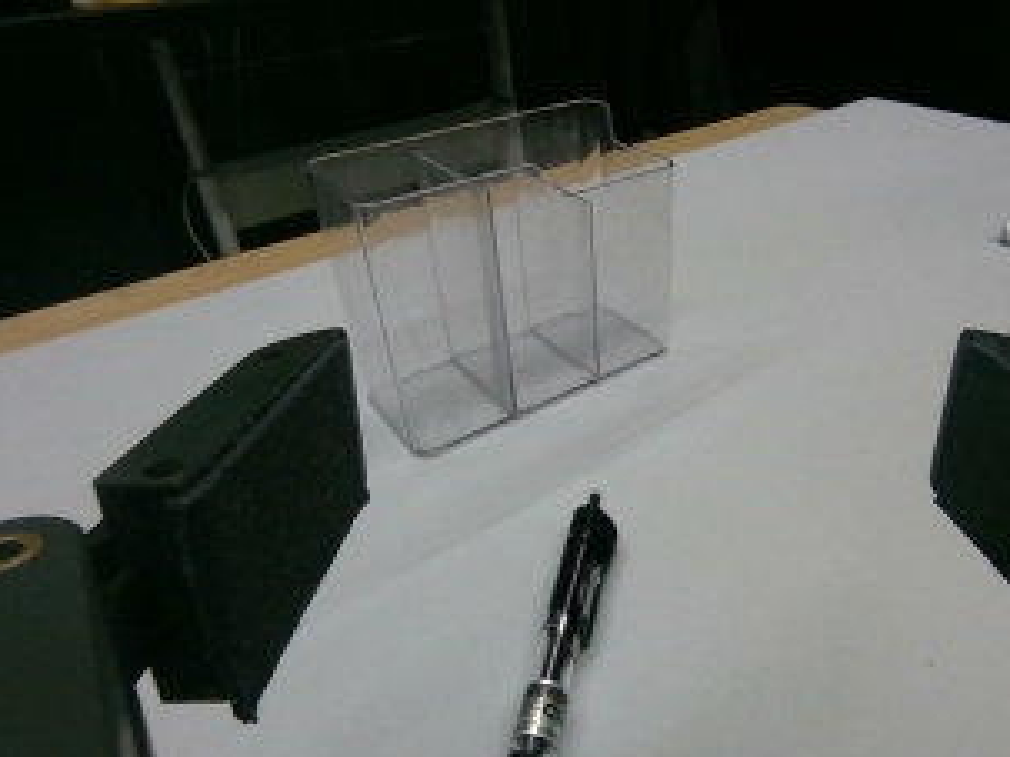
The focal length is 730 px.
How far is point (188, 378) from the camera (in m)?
0.336
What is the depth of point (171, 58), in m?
1.449
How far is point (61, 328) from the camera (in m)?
0.423
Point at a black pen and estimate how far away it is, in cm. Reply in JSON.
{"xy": [588, 548], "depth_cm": 22.4}
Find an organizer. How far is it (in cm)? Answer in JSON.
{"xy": [495, 218], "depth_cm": 24.9}
